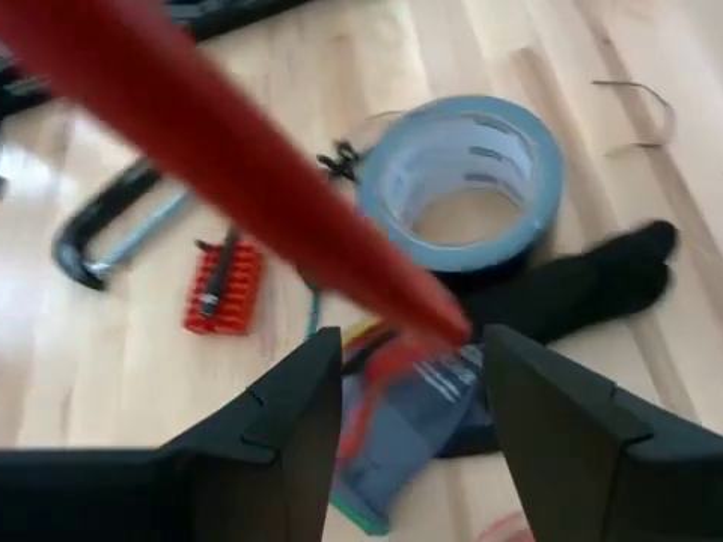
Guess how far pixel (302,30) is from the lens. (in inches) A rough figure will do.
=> 17
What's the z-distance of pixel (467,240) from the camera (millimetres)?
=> 315
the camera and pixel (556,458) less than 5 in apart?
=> yes
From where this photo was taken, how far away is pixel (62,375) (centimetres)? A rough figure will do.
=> 37
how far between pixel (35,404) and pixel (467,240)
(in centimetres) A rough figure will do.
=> 34
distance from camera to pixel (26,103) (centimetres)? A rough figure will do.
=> 52
